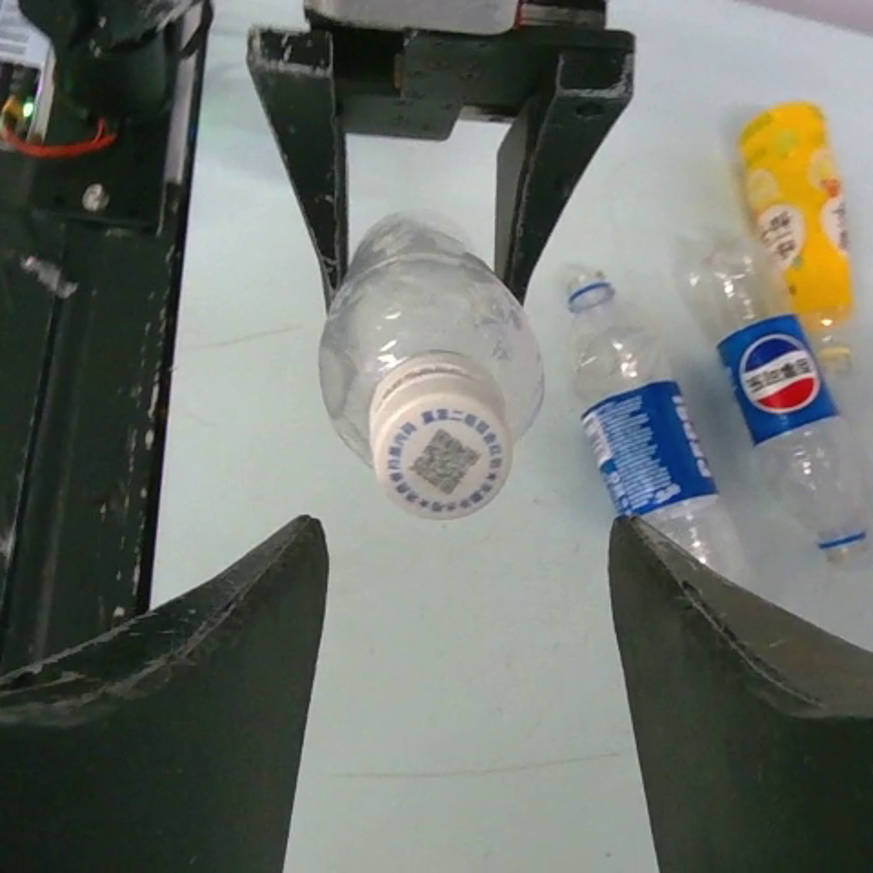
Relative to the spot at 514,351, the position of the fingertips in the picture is lower.
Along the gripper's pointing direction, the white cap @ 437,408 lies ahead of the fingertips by 2.5 centimeters.
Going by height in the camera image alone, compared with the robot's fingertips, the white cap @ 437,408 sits higher.
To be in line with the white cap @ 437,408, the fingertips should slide 0.6 centimeters left.
